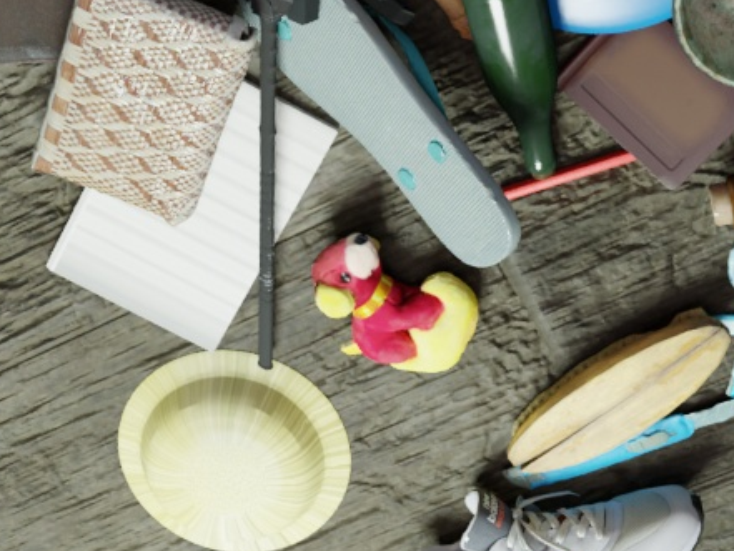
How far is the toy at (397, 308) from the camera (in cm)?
111.8
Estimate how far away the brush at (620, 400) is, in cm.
112.4
